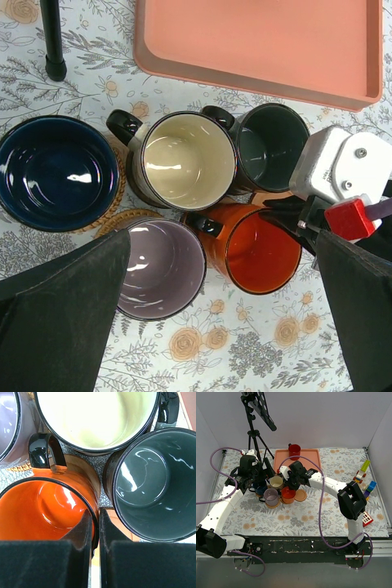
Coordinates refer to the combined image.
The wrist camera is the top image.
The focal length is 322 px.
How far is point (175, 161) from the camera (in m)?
0.358
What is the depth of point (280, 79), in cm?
42.0
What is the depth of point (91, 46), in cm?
33.6
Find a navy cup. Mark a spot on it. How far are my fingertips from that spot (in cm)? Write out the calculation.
Where the fingertips would meet: at (223, 238), depth ≈ 14.9 cm
Navy cup: at (54, 171), depth ≈ 31.0 cm
Ahead = object depth − fingertip depth = 31.0 − 14.9 = 16.1 cm
Right of the fingertips ≈ -16.6 cm
Down from the fingertips ≈ -4.4 cm
Total distance = √(ahead² + right² + down²) = √(16.1² + (-16.6)² + (-4.4)²) = 23.5 cm
